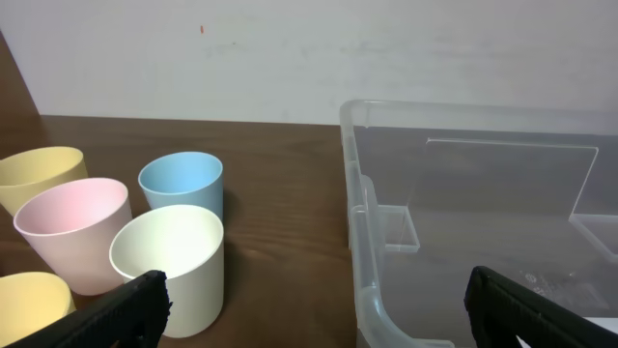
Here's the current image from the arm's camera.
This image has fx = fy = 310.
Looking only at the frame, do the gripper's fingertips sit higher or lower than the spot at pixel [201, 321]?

Higher

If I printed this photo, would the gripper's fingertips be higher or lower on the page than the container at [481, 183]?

Lower

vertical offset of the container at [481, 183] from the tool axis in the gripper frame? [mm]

99 mm down

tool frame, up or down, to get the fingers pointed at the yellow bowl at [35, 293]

Down

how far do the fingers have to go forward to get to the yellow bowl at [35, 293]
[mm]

Roughly 75 mm

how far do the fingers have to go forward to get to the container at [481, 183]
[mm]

Roughly 256 mm

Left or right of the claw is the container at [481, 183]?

Right

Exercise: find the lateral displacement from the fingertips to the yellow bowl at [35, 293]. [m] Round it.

0.18 m left

